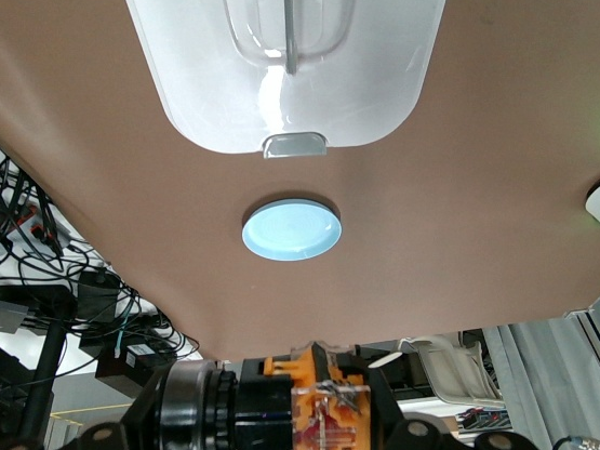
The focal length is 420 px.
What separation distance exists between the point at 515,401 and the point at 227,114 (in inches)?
84.05

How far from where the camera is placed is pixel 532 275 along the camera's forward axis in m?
1.05

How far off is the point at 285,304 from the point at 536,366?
62.73 inches

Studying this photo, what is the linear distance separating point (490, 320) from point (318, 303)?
0.58 meters

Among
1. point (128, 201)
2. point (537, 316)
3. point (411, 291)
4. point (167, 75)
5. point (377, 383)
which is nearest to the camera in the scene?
point (377, 383)

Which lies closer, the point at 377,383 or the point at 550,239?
the point at 377,383

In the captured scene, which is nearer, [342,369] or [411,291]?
[342,369]

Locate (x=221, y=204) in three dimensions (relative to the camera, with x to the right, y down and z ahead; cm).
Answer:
(-13.8, -3.5, 73.3)

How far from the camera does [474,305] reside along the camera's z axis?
3.869ft

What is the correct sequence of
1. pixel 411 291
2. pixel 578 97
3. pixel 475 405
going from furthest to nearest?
pixel 475 405 → pixel 411 291 → pixel 578 97

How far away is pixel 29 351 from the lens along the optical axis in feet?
3.67

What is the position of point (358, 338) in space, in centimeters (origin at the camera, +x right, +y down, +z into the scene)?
(18.4, 35.8, 131.9)

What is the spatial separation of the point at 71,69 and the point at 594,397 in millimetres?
2224

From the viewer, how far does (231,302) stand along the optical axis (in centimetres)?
104.1

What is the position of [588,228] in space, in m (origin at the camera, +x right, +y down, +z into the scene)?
(0.620, 0.008, 0.896)

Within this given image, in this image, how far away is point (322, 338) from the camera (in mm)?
1294

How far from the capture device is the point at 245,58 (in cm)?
34.2

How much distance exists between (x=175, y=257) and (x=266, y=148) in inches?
20.21

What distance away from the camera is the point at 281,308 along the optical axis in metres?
1.09

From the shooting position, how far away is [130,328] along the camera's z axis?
42.09 inches

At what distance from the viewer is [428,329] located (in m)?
1.30

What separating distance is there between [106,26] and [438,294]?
0.95 metres

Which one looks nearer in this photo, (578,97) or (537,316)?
(578,97)
